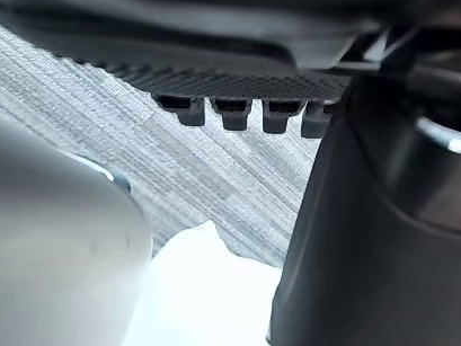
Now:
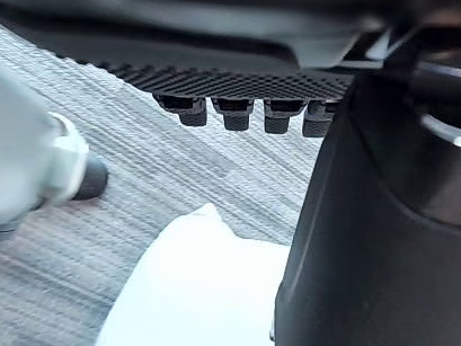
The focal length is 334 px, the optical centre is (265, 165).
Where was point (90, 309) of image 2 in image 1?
hidden
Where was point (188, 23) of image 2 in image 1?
on the gripper
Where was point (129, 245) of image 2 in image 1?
hidden
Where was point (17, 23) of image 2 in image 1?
on the gripper
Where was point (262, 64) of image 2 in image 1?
on the gripper
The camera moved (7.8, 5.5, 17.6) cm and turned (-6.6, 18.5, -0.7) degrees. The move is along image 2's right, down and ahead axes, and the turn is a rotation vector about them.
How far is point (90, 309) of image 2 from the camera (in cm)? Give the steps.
In image 1: hidden, so can't triangulate
Depth ≈ 51.2 cm
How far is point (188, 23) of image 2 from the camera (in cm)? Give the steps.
In image 1: it moves with the camera, so can't triangulate
Depth ≈ 5.4 cm
